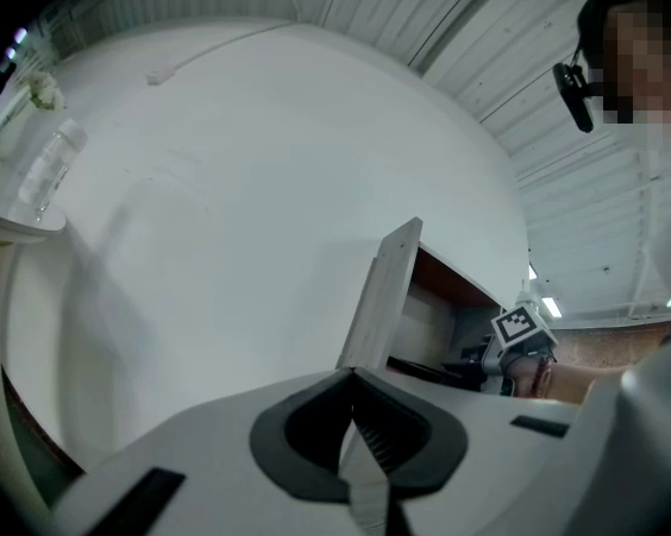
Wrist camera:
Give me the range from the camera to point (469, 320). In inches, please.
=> approximately 16.2 inches
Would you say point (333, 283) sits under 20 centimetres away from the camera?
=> no
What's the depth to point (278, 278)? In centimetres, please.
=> approximately 34.9 centimetres
